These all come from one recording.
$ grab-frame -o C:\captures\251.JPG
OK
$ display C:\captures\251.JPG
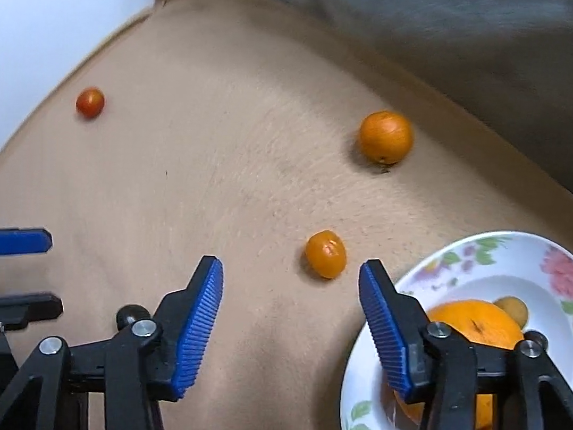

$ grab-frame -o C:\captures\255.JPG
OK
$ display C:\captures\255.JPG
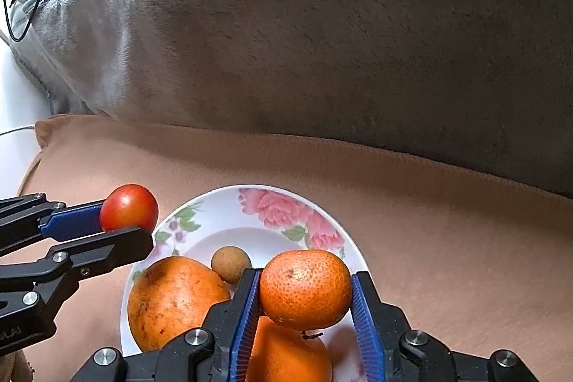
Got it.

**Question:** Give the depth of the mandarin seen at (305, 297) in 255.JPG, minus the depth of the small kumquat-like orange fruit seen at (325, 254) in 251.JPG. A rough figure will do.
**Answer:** -0.08 m.

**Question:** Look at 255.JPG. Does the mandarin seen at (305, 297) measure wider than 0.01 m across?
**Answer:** Yes.

